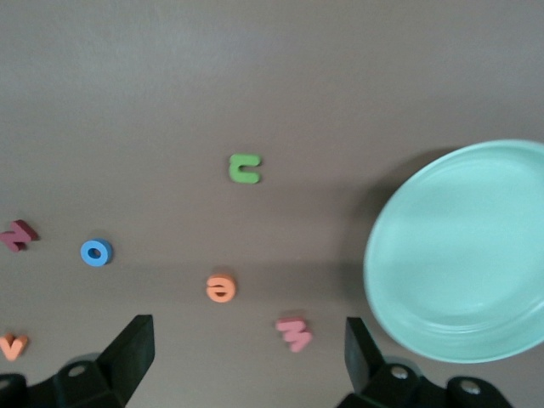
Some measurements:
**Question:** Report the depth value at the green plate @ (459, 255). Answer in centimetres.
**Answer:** 29.2

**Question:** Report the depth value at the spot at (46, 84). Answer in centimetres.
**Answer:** 26.5

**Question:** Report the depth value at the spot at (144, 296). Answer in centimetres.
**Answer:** 31.1

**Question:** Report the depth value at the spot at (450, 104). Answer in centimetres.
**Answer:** 26.5

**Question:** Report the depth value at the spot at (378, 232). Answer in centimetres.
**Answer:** 27.0

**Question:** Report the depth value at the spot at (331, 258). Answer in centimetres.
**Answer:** 30.0

